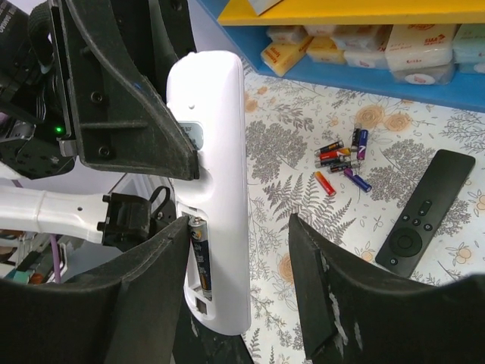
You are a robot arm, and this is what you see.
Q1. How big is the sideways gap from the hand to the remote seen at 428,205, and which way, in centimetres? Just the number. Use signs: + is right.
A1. 20.2

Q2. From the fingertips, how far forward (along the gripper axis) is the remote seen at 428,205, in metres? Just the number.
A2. 0.109

